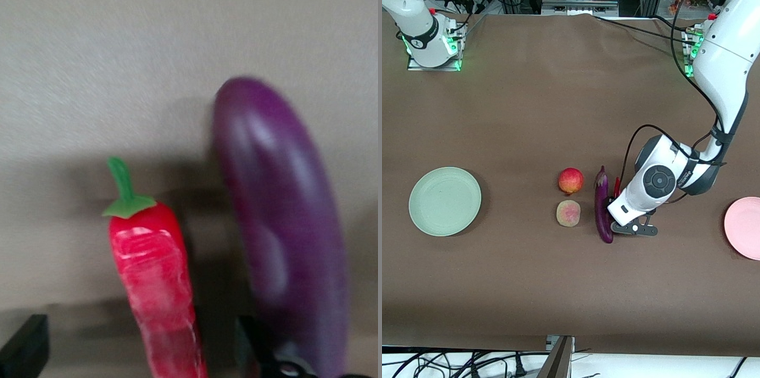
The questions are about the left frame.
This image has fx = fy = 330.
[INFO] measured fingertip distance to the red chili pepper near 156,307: 0.029 m
